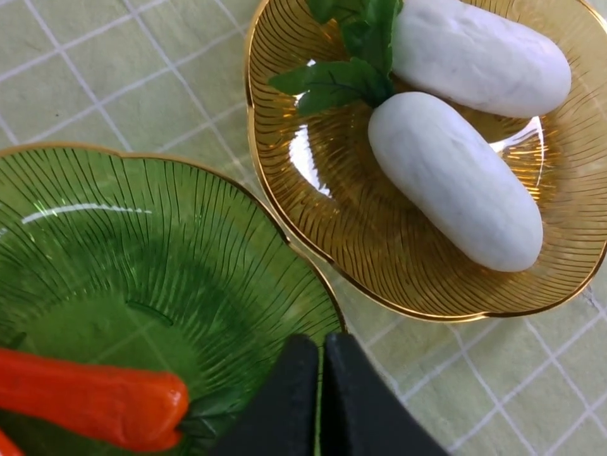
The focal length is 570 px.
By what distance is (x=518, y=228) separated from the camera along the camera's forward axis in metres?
0.314

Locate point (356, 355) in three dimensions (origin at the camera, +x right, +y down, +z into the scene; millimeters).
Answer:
(10, 23, 104)

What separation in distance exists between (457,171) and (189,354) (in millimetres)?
175

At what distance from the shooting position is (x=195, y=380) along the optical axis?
305 mm

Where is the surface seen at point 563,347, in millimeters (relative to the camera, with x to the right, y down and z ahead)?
(163, 75, 355)

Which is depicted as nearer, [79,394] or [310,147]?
[79,394]

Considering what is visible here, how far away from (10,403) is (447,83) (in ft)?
0.924

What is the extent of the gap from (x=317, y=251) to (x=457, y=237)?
85mm

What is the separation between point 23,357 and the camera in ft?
0.886

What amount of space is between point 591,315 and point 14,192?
0.341m

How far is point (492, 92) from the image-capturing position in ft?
1.105

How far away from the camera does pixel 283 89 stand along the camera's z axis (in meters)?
0.329

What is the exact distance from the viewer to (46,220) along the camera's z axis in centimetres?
28.6

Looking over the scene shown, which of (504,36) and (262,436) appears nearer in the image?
(262,436)

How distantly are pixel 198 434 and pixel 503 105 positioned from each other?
253mm

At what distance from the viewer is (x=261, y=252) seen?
0.992ft

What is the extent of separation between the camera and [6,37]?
1.065 ft

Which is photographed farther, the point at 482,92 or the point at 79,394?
the point at 482,92

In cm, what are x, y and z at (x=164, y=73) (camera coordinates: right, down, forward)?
(-8.2, -9.1, 33.9)

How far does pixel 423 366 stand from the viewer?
0.332 m

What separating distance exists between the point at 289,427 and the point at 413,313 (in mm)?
226

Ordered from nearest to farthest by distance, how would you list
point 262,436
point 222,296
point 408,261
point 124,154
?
1. point 262,436
2. point 124,154
3. point 222,296
4. point 408,261

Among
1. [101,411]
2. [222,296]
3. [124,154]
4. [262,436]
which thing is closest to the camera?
[262,436]
